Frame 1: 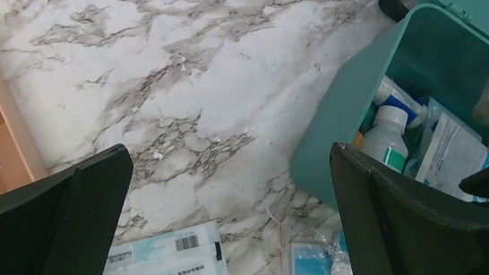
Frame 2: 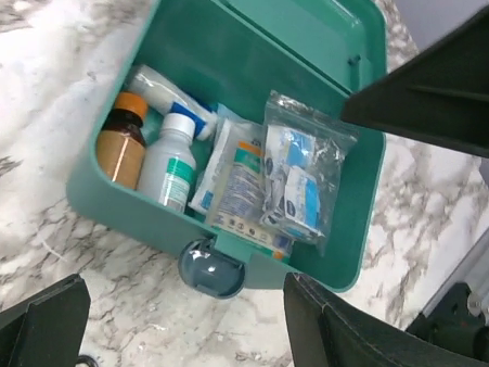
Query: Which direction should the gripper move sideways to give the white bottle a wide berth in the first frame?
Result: Left
